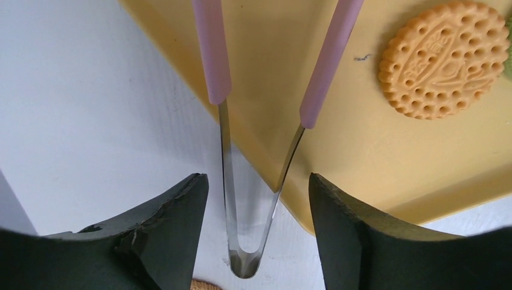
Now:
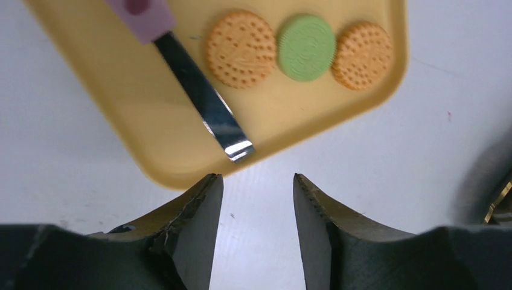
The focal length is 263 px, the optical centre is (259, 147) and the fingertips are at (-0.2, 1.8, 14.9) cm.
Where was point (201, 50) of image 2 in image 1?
[373, 75]
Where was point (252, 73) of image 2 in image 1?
[459, 94]
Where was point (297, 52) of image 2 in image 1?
out of view
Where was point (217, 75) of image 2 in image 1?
[401, 108]
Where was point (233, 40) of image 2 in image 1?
[428, 54]
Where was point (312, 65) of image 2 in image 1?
out of view
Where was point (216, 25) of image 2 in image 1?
[400, 37]
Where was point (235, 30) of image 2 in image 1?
[432, 38]
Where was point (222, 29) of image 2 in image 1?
[410, 41]
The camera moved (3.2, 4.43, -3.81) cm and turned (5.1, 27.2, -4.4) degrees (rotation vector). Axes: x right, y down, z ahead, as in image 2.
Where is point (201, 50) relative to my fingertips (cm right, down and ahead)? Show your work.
Same point in image 1: (373, 75)
Lens distortion: small
With the camera's turn undone = (373, 75) rotated by (-5.1, -27.2, 4.4) degrees = (245, 108)
Shift in y = 108 − 50 = 58 px
Pixels from centre = 108 − 147 = -39 px
Depth = (focal length × move down − pixels from centre × move ahead) ÷ shift = (263 × 4.43 − (-39) × (-3.81)) ÷ 58 = (1165.09 − 148.59) ÷ 58 = 1016.5 ÷ 58 = 17.5 cm
Right of the camera = (x − centre x) × depth ÷ focal length = (201 − 259) × 17.5 ÷ 263 = -3.9 cm
Down from the camera = (y − centre y) × depth ÷ focal length = (50 − 147) × 17.5 ÷ 263 = -6.5 cm
Offset = (right, down, depth) − fingertips = (-3.9, -6.5, 17.5) − (-0.2, 1.8, 14.9) = (-3.7, -8.3, 2.6) cm
Between the fingers? no
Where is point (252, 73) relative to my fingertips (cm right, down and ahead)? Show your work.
Same point in image 1: (459, 94)
Lens distortion: small
With the camera's turn undone = (459, 94) rotated by (-5.1, -27.2, 4.4) degrees = (306, 134)
Shift in y = 134 − 73 = 61 px
Pixels from centre = 134 − 147 = -13 px
Depth = (focal length × move down − pixels from centre × move ahead) ÷ shift = (263 × 4.43 − (-13) × (-3.81)) ÷ 61 = (1165.09 − 49.53) ÷ 61 = 1115.56 ÷ 61 = 18.3 cm
Right of the camera = (x − centre x) × depth ÷ focal length = (252 − 259) × 18.3 ÷ 263 = -0.5 cm
Down from the camera = (y − centre y) × depth ÷ focal length = (73 − 147) × 18.3 ÷ 263 = -5.1 cm
Offset = (right, down, depth) − fingertips = (-0.5, -5.1, 18.3) − (-0.2, 1.8, 14.9) = (-0.3, -6.9, 3.4) cm
Between the fingers? no
